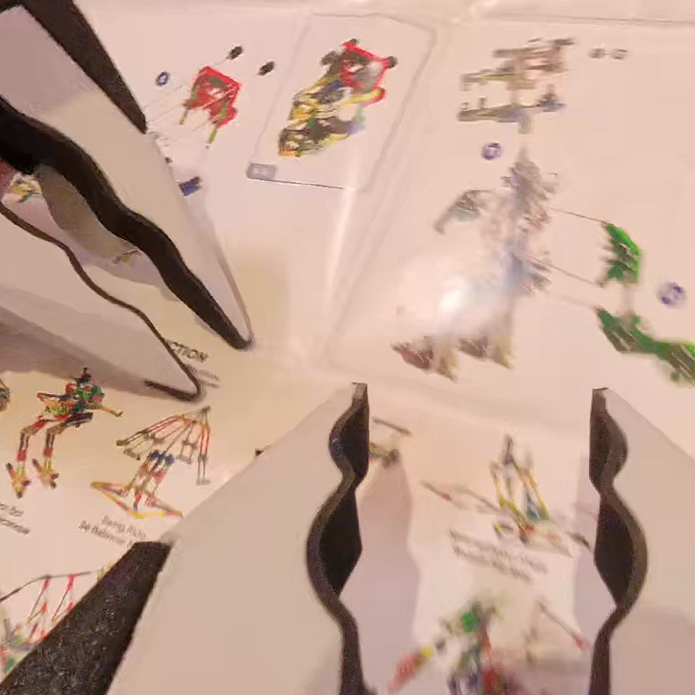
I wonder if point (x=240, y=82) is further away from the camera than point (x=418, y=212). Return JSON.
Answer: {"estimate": true}
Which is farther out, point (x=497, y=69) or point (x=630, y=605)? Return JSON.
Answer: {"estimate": "point (x=497, y=69)"}
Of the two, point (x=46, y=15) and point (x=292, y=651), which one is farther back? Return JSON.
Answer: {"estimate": "point (x=46, y=15)"}
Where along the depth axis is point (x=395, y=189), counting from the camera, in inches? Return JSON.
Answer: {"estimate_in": 9.9}
